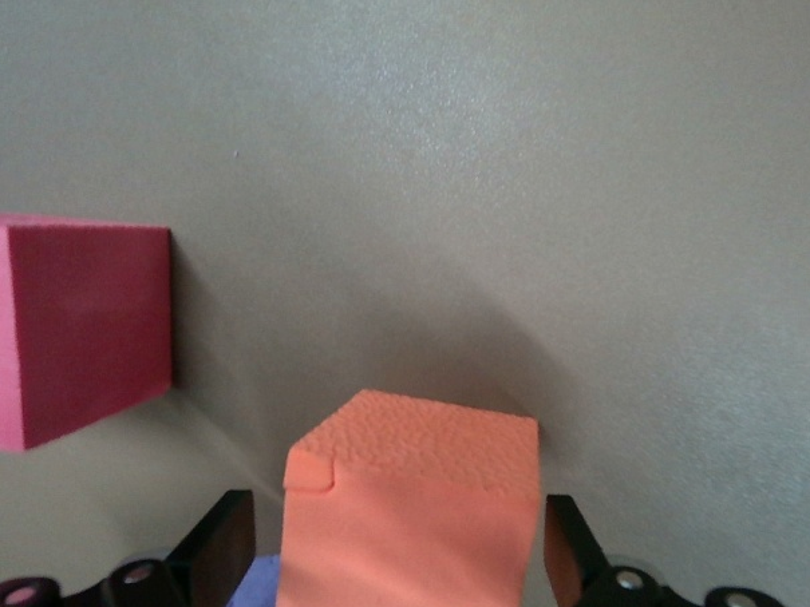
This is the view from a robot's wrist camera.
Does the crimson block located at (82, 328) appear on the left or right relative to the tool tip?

left

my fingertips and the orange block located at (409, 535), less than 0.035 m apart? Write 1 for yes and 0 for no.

0

